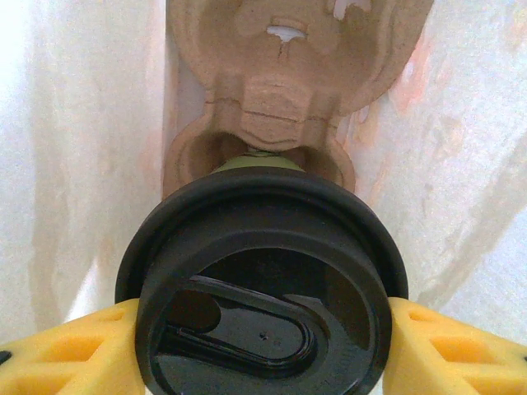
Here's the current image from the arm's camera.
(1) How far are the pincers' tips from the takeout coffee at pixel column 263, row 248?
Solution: 1.2 inches in a straight line.
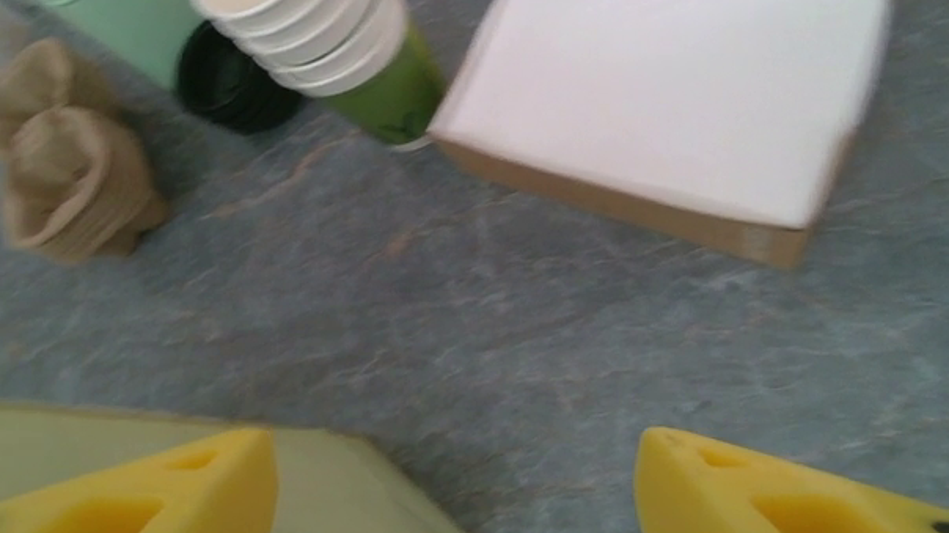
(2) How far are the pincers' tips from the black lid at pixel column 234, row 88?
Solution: 17.2 inches in a straight line.
